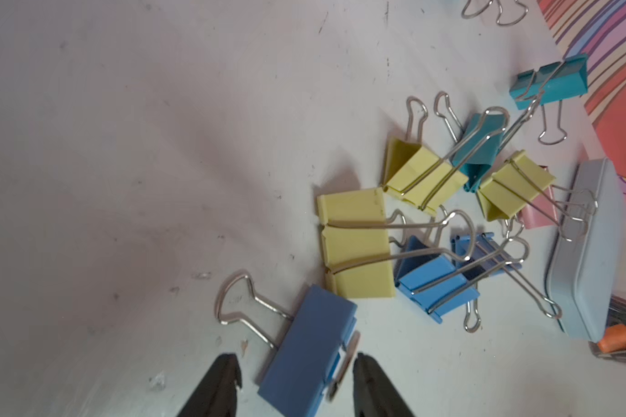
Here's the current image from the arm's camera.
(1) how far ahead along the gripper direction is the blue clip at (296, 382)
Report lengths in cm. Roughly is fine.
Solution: 2 centimeters
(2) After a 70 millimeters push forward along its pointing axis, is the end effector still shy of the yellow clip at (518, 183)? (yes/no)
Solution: yes
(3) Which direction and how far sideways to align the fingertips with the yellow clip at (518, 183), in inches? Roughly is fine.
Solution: 7 inches right
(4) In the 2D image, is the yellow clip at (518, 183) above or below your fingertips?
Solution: above
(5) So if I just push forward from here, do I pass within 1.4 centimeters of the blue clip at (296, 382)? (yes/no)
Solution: no
